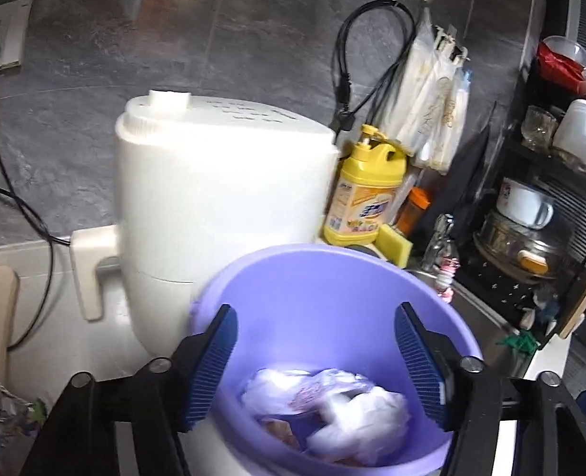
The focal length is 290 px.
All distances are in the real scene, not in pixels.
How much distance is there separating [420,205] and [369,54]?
0.372 metres

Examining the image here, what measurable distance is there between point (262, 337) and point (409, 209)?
22.14 inches

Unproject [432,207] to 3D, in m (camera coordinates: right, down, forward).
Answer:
(0.320, -0.070, 0.621)

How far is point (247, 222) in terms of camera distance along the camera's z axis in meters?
0.218

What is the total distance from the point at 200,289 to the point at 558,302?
717mm

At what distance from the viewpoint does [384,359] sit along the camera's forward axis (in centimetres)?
25.6

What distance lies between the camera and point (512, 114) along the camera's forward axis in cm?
48.1

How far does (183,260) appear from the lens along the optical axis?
8.36 inches

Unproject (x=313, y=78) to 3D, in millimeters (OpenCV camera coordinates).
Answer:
(30, -262, 429)

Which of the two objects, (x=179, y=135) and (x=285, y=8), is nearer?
(x=179, y=135)

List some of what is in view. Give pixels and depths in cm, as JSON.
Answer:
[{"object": "white appliance", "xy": [220, 195], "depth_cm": 19.6}, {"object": "purple plastic bin", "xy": [329, 281], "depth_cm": 26.0}]

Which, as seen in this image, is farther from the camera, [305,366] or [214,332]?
[305,366]

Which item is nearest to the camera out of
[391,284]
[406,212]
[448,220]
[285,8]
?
[391,284]

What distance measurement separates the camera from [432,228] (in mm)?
608

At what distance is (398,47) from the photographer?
0.465 meters

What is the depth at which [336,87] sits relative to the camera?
0.461m

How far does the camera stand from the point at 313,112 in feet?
1.532

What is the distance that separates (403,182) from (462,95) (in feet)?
0.824
